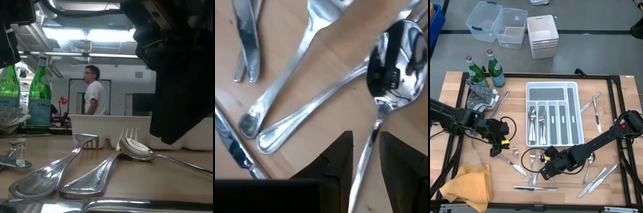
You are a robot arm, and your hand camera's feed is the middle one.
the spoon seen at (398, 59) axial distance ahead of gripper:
0.02 m
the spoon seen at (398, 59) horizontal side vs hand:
right
